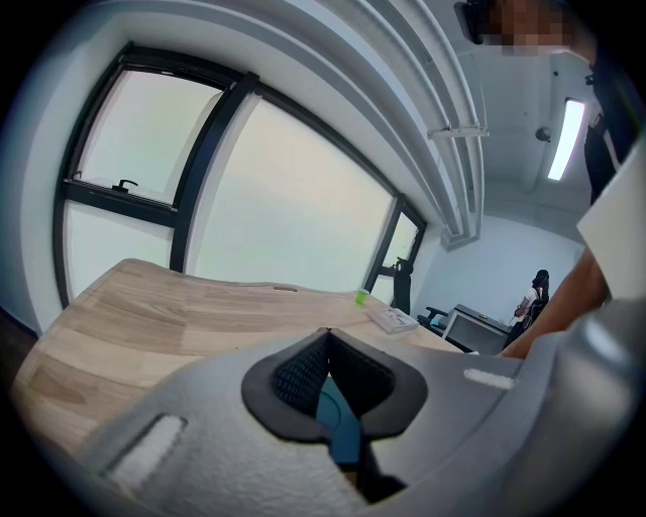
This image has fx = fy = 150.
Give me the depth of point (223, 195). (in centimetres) 75 cm
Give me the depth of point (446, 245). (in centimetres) 247 cm
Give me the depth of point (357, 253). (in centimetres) 150 cm
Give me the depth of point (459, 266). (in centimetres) 228 cm
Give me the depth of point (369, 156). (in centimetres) 109 cm
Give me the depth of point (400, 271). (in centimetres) 139 cm
